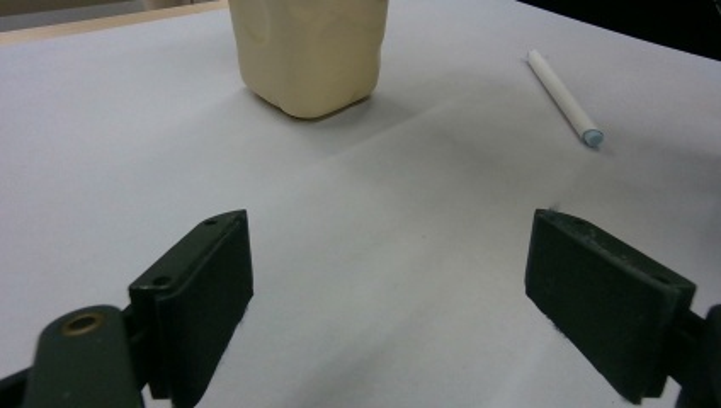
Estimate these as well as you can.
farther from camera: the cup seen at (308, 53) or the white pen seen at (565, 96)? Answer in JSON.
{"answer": "white pen"}

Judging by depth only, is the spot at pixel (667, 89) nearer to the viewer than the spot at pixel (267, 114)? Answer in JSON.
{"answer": false}

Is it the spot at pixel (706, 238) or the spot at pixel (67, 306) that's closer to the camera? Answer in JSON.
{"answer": "spot at pixel (67, 306)"}

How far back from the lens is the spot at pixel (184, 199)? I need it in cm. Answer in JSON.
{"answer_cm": 19.5}

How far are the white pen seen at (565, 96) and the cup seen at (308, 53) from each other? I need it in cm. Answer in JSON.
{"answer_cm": 21.3}

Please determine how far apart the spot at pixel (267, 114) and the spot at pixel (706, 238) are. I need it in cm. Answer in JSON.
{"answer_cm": 27.9}

